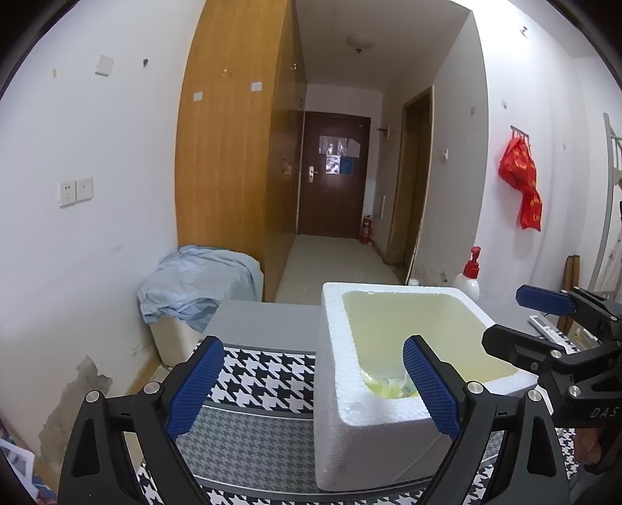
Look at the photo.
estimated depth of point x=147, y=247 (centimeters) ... 103.8
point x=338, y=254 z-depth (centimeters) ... 316.8
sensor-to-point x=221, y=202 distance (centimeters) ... 127.9
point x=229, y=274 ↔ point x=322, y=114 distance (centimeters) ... 324.1
